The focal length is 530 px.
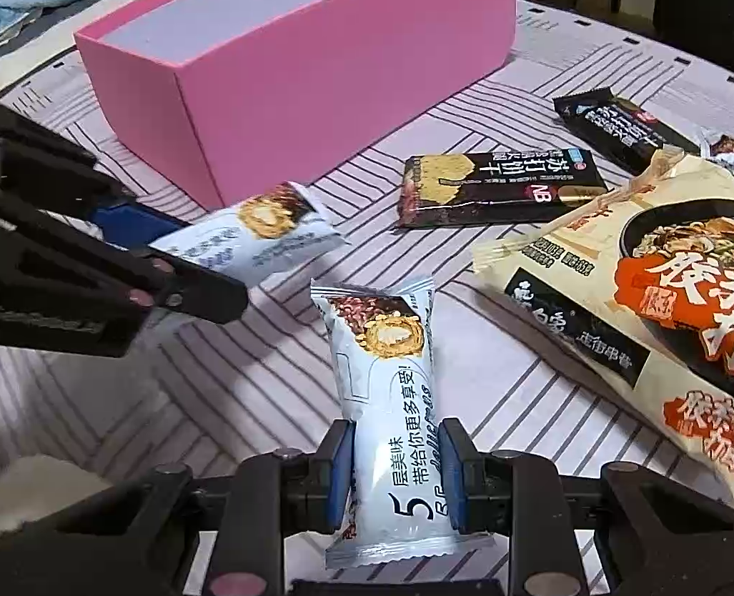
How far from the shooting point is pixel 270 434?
211mm

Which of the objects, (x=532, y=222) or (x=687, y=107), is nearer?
(x=532, y=222)

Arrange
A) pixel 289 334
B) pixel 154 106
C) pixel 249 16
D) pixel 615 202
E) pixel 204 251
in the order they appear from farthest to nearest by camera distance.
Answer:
pixel 249 16, pixel 154 106, pixel 289 334, pixel 615 202, pixel 204 251

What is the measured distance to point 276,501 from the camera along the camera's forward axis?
0.08 m

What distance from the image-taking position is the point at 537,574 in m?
0.06

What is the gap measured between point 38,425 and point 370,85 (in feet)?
0.89

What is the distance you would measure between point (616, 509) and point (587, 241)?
14.0cm

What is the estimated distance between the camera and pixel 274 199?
209 mm

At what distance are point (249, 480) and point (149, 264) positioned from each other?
0.258 feet

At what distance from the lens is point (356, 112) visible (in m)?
0.32

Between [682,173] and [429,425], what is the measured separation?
184 mm

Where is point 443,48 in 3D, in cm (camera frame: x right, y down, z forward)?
(5.1, -17.2, 33.7)

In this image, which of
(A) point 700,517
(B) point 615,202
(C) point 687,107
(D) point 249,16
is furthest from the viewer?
(D) point 249,16

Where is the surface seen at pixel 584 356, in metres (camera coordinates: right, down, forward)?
(0.082, 0.022, 0.188)

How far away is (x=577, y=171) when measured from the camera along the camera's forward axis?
0.28 m

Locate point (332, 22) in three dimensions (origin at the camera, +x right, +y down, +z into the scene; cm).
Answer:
(-2.0, -15.1, 26.5)

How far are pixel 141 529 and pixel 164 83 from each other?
9.09 inches

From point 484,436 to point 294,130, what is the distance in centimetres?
19.6

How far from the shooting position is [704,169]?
0.22 meters

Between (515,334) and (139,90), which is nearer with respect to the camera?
(515,334)

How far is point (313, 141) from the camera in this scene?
305mm

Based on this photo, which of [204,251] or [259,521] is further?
[204,251]

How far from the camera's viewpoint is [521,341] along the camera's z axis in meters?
0.22
